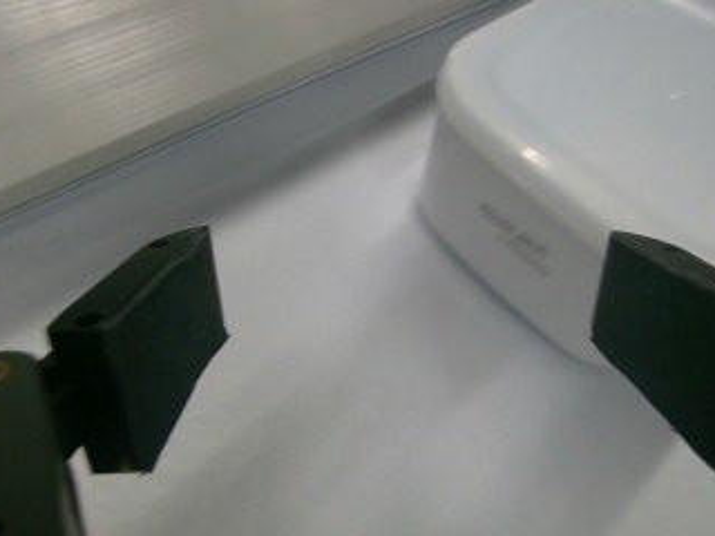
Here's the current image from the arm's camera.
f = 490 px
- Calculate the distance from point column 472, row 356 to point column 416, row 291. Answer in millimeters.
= 30
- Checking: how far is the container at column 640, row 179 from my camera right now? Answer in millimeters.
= 130
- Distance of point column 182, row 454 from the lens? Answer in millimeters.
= 140
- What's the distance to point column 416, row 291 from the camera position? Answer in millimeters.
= 175
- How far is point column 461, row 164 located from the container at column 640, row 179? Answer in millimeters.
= 50
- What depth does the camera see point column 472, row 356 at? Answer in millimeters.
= 164
